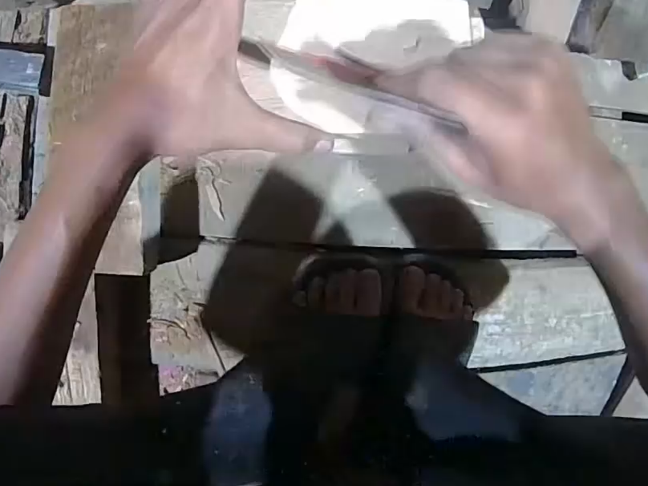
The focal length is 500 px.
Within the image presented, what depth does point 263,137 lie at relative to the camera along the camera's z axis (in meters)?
0.298

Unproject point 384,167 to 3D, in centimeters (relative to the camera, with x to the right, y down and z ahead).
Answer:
(7.0, -8.6, 56.2)

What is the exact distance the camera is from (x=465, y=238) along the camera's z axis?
0.587 meters

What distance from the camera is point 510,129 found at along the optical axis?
21.4cm

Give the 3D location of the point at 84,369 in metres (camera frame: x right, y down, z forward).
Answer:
(-0.250, 0.146, 0.476)

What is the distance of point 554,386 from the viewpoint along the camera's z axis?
0.621 meters

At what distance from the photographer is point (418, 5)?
0.324m

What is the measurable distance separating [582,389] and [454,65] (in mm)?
598

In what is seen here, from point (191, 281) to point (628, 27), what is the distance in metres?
0.607

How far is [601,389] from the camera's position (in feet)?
2.073

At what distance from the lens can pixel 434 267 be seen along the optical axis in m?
0.570

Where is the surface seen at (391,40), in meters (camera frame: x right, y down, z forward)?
(0.050, -0.139, 0.323)

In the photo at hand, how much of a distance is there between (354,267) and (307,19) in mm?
294

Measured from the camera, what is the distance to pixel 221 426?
27.3 cm

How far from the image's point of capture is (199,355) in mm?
560
